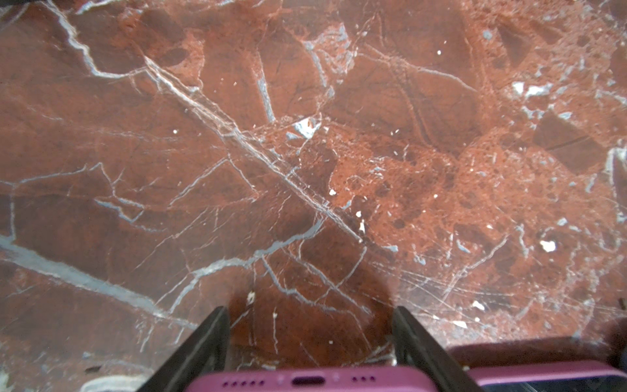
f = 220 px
How far from the magenta-cased phone near (312,378) is pixel (463,65)? -> 14.3 centimeters.
Distance of pixel (76,141) relative to pixel (248,96)? -> 8.9 centimeters.
Which of these two is further from the camera: pixel (344,33), the magenta-cased phone near (312,378)? -> Pixel (344,33).
